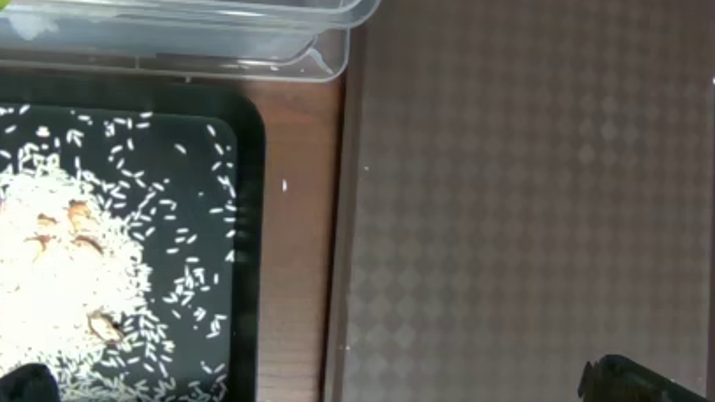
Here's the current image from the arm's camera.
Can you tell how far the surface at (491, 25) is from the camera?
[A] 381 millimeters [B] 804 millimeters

[A]

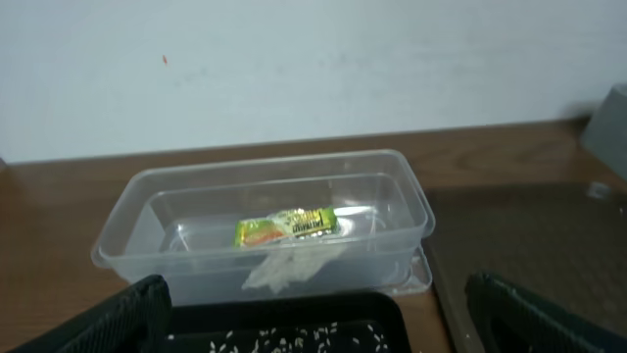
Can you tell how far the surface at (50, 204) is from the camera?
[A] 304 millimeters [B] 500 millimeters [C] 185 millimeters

[B]

